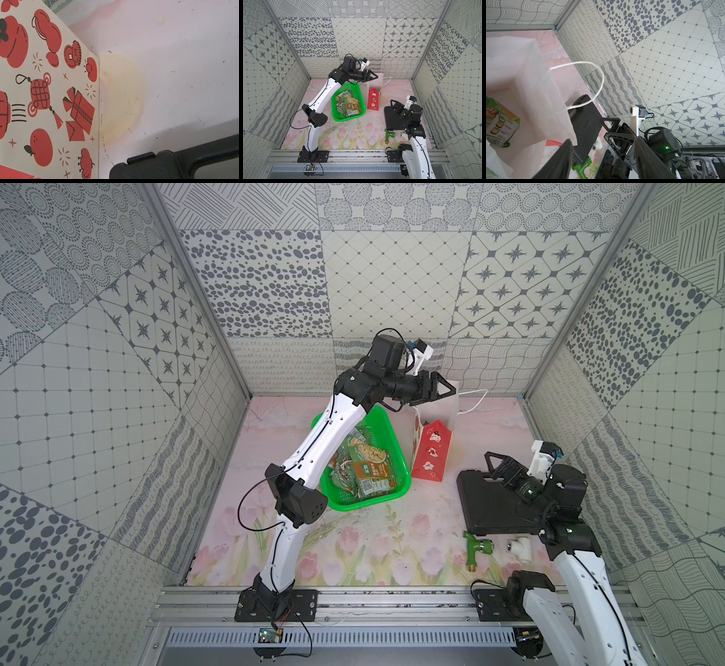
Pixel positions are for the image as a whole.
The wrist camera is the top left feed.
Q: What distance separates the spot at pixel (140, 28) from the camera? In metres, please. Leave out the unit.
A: 0.41
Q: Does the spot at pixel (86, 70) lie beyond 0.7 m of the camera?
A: no
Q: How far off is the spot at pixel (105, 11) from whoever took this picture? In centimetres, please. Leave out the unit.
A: 47
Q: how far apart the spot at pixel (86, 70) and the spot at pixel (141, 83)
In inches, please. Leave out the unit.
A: 3
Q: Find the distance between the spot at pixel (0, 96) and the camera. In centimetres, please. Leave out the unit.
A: 20
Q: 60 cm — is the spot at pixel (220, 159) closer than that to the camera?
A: yes
